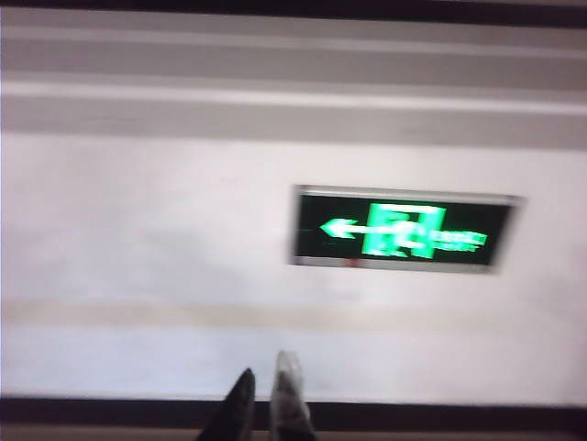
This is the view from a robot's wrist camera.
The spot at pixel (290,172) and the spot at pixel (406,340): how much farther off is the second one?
17.5 centimeters
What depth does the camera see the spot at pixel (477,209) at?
72.0 centimeters
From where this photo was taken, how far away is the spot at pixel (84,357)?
86.5 centimeters
